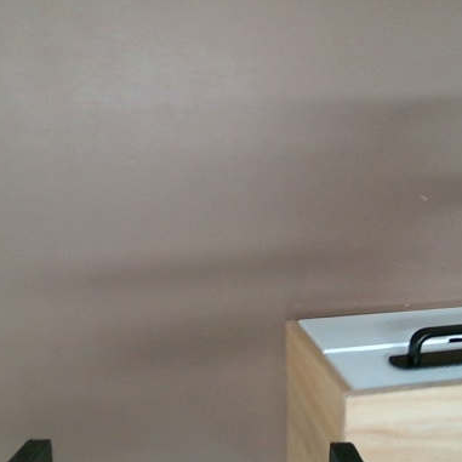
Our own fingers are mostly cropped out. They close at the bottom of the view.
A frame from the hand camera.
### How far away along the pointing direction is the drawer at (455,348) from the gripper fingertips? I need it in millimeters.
Around 289 mm forward.

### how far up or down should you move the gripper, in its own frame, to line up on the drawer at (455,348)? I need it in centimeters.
Shift 3.5 cm down.

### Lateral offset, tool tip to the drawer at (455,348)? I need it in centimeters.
Looks like 23.7 cm to the right.

